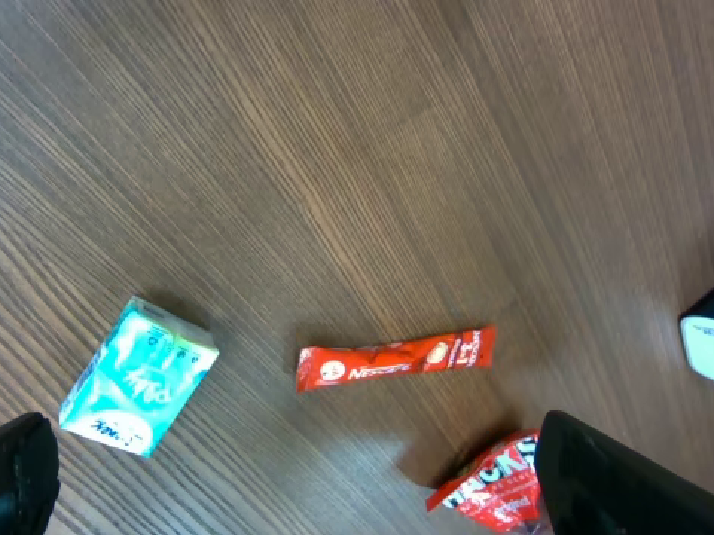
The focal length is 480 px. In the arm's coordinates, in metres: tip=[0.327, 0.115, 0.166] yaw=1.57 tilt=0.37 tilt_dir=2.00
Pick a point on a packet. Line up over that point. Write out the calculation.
Packet: pixel (330, 366)
Going straight down, the gripper lands at: (181, 234)
Gap right in the picture ≈ 0.084 m
Gap up in the picture ≈ -0.086 m
Picture right, in the arm's axes = (cos(yaw), sin(yaw)) = (cos(1.57), sin(1.57)) = (0.001, 1.000)
Picture up, in the arm's axes = (-sin(yaw), cos(yaw)) = (-1.000, 0.001)
Move = gap right * picture right + gap up * picture up = 0.084 * (0.001, 1.000) + (-0.086) * (-1.000, 0.001) = (0.086, 0.084) m
Goal = tip + move = (0.327, 0.115) + (0.086, 0.084) = (0.413, 0.199) m
Length of the move = sqrt(0.086^2 + 0.084^2) = 0.120 m
Lined up before moving (within 0.02 m)? 0.120 >= 0.02, so no
